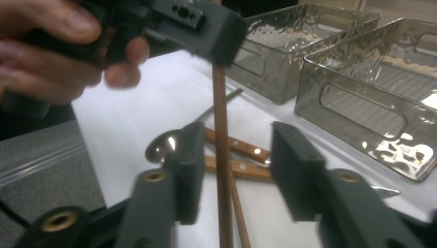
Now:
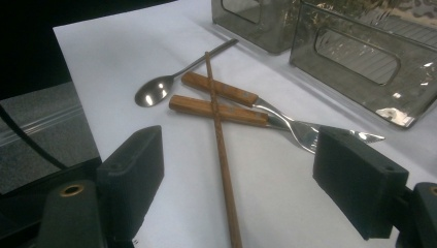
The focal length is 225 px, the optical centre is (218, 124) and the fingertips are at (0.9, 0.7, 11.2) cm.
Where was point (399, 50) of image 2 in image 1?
[403, 108]
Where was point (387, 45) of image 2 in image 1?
[391, 103]
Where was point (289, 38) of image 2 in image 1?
[292, 89]
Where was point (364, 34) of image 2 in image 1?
[367, 92]
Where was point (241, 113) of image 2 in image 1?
[255, 170]
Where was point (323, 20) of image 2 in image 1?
[325, 76]
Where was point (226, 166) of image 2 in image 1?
[244, 230]
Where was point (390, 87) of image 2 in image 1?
[399, 141]
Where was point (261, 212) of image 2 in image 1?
out of view
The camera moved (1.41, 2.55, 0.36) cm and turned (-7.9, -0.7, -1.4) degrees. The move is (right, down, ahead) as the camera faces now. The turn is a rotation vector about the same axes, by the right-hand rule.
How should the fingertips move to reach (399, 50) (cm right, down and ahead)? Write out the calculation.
Same point in image 1: (403, 108)
Lens distortion: small
With the camera's turn undone = (403, 108) rotated by (7.9, 0.7, 1.4) degrees = (412, 81)
Disparity in y = 81 - 50 = 31 px
Pixels from centre = 81 - 124 = -43 px
Depth = (focal length * move down - pixels from centre * move ahead) / disparity = (225 * 2.55 - (-43) * 0.36) / 31 = (573.75 - (-15.48)) / 31 = 589.23 / 31 = 19.0 cm
Right of the camera ~ 15.5 cm
Down from the camera ~ -6.3 cm
From the fingertips = (right, down, depth) - fingertips = (15.5, -6.3, 19.0) - (0.9, 0.7, 11.2) = (14.6, -7.0, 7.8) cm
Would the fingertips close on that exact spot? no
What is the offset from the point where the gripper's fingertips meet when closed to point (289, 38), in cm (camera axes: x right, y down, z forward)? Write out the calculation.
Same point in image 1: (292, 89)
Lens distortion: small
With the camera's turn undone = (292, 89) rotated by (7.9, 0.7, 1.4) degrees = (299, 58)
Disparity in y = 58 - 38 = 20 px
Pixels from centre = 58 - 124 = -66 px
Depth = (focal length * move down - pixels from centre * move ahead) / disparity = (225 * 2.55 - (-66) * 0.36) / 20 = (573.75 - (-23.76)) / 20 = 597.51 / 20 = 29.9 cm
Right of the camera = (x - centre x) * depth / focal length = (289 - 218) * 29.9 / 225 = 9.4 cm
Down from the camera = (y - centre y) * depth / focal length = (38 - 124) * 29.9 / 225 = -11.4 cm
From the fingertips = (right, down, depth) - fingertips = (9.4, -11.4, 29.9) - (0.9, 0.7, 11.2) = (8.5, -12.1, 18.7) cm
Would the fingertips close on that exact spot? no
